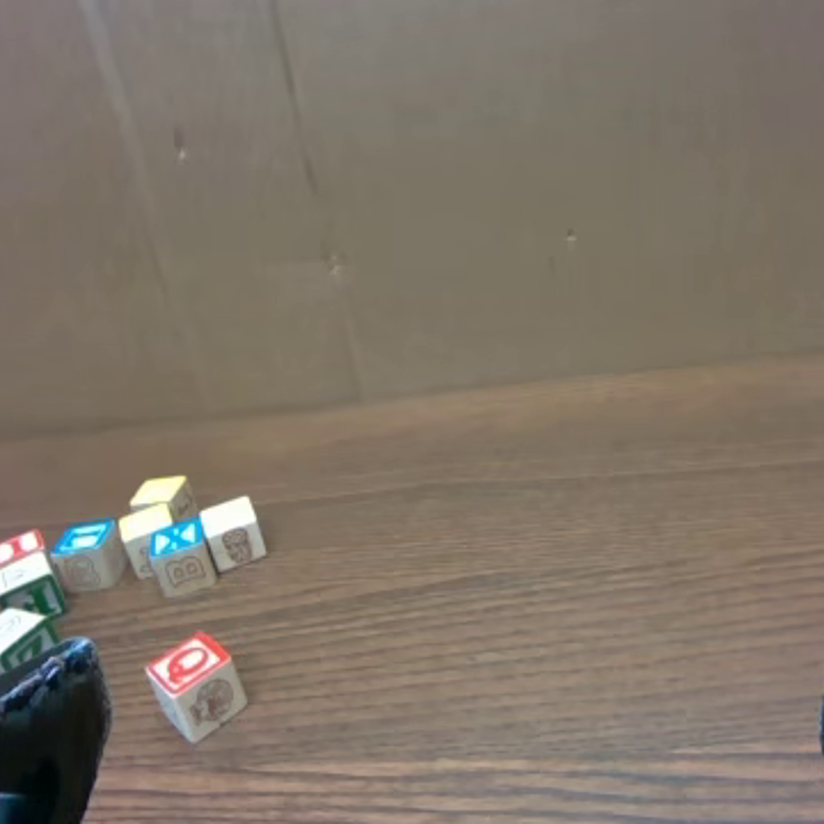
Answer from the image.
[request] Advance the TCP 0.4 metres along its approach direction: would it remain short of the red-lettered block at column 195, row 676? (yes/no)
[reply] No
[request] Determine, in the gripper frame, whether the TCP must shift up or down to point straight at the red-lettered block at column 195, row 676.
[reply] Down
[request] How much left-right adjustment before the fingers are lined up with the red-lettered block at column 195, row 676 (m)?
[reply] 0.120 metres left
